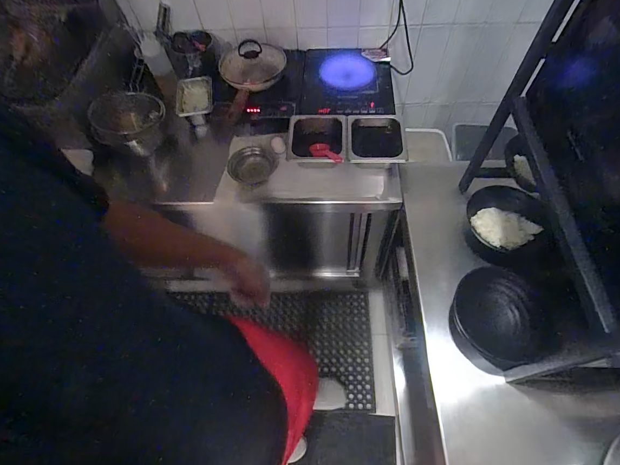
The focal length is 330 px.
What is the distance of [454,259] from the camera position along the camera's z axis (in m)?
1.200

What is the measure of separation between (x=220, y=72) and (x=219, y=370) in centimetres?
91.5

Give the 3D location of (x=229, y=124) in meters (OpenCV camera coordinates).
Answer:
(-0.262, -0.358, 1.080)

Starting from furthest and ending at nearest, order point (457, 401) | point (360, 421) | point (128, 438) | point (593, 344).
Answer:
point (360, 421), point (457, 401), point (593, 344), point (128, 438)

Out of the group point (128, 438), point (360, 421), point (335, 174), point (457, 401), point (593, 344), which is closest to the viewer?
point (128, 438)

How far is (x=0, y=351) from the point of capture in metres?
0.425

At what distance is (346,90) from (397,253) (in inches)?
25.32

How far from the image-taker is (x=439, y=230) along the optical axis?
1.198 meters

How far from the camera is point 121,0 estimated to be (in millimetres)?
1094

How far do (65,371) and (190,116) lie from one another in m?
0.840

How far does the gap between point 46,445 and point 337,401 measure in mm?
1121

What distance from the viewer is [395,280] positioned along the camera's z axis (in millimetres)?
1349

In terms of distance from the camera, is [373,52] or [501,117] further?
[373,52]

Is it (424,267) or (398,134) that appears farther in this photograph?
(424,267)

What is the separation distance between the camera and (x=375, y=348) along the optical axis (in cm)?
154.3

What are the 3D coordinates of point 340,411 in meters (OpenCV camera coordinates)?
(0.135, 0.747, 1.380)

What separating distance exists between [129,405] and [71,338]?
0.122 metres

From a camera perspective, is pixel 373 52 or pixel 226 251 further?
pixel 373 52

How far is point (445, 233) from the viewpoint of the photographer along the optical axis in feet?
3.901

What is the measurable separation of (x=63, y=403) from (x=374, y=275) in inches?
44.03

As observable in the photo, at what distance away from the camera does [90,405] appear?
0.454 meters

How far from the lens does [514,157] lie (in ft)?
2.429

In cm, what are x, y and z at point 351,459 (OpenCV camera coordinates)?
(17.0, 89.5, 130.3)
